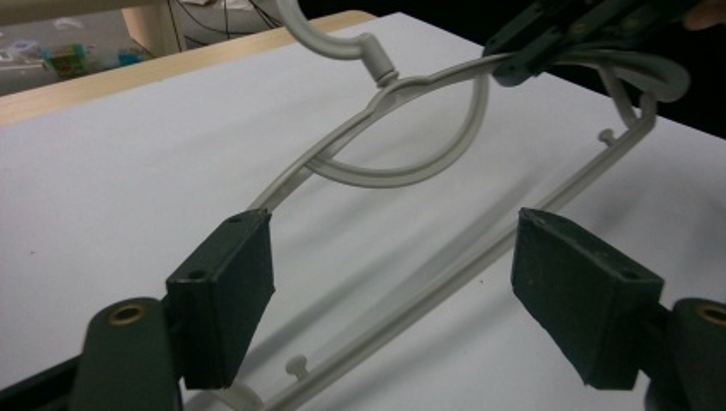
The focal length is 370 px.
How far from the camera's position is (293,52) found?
0.47m

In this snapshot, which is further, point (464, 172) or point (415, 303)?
point (464, 172)

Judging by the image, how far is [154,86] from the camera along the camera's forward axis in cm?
38.4

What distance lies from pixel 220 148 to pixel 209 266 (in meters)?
0.28

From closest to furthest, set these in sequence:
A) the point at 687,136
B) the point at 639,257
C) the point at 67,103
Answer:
the point at 639,257 → the point at 67,103 → the point at 687,136

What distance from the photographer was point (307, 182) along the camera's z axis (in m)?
0.30

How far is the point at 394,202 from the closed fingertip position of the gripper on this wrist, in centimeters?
18.5

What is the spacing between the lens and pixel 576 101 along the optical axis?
0.45 m

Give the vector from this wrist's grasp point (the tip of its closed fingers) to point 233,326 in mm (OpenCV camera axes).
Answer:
(-35, 17, -40)

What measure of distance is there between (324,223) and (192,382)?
8.08 inches

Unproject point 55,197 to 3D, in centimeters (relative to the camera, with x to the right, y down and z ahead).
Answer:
(-22.2, -0.6, 26.6)

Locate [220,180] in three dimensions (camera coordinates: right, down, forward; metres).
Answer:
(-0.114, -0.020, 0.295)

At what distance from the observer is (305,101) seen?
0.39m

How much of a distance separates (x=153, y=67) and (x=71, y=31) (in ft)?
6.46

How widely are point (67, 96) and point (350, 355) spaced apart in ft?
1.33

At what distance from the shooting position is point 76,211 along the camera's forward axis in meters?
0.26

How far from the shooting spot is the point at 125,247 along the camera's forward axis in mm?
242

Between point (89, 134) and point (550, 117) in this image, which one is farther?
point (550, 117)

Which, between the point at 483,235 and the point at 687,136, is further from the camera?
the point at 687,136

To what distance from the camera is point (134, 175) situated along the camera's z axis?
0.950 ft

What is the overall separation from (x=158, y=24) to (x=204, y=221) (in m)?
1.68

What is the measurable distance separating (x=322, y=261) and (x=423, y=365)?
0.09 metres

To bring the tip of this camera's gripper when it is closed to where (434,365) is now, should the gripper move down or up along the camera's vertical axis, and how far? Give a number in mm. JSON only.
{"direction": "down", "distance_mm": 83}

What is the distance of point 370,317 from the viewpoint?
0.23 meters

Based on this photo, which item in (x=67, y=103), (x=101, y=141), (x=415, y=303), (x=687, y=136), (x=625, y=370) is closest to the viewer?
(x=625, y=370)

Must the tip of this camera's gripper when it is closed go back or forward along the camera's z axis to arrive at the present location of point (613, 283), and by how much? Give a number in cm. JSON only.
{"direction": "back", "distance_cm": 4.6}

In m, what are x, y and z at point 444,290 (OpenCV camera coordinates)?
(0.052, 0.054, 0.239)
